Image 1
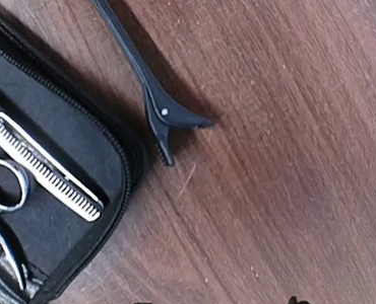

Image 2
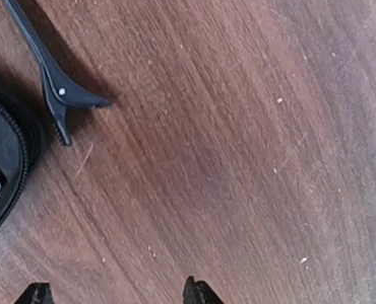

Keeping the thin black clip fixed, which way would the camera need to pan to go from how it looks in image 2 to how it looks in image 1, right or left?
left
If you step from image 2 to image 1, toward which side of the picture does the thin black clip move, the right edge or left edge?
right edge
